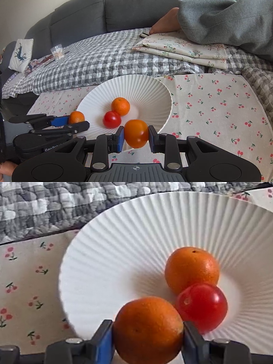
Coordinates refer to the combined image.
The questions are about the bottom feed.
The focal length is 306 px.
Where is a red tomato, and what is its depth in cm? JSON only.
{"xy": [201, 307], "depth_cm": 20.1}
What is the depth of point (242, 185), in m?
0.356
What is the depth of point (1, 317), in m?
0.229
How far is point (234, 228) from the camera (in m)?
0.284
